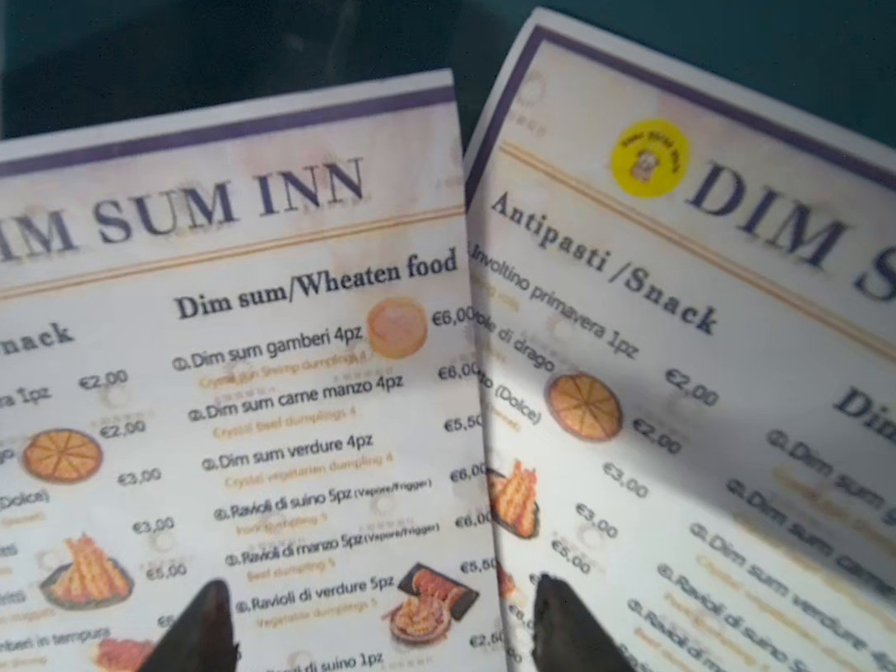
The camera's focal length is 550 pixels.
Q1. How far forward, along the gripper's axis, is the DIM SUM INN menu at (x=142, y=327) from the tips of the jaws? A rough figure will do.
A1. roughly 34 mm

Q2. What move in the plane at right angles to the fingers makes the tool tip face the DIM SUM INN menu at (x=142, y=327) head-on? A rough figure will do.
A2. left by 49 mm, then up by 34 mm

